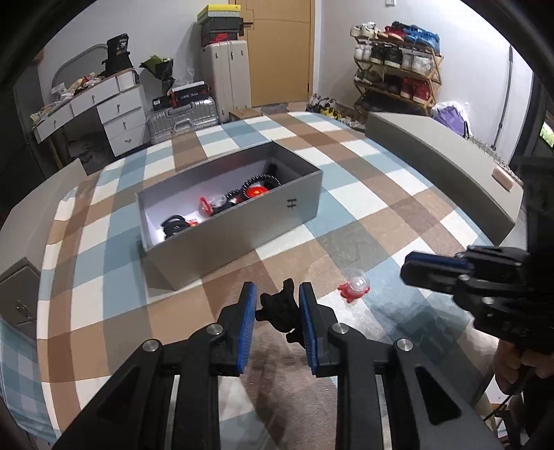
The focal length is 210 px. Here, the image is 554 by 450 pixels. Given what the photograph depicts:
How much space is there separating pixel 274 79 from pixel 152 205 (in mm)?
2274

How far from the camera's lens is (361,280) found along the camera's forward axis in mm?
192

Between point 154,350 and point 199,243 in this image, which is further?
point 199,243

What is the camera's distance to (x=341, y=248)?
22.4 centimetres

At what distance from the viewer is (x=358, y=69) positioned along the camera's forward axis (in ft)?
3.86

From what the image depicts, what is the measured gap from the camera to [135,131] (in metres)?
1.19

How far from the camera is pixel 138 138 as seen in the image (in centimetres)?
124.0

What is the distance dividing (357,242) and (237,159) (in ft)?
0.57

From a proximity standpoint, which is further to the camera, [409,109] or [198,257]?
[409,109]

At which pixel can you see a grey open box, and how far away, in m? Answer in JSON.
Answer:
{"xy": [239, 228], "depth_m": 0.189}

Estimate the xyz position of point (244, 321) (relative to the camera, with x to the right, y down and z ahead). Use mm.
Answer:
(-14, 36, 85)

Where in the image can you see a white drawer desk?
(104, 114)

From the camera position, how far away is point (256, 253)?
0.725 ft

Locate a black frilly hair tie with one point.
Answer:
(279, 310)

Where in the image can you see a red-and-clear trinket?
(355, 288)

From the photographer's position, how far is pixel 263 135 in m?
0.42

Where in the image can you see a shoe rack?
(398,66)

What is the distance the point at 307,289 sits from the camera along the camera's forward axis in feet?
0.36

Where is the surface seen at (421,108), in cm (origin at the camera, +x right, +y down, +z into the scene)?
(92.6, -82.6, 95.2)

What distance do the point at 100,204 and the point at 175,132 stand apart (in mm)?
1122

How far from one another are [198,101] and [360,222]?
135.5 cm

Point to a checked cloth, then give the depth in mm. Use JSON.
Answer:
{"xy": [364, 215], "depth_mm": 258}
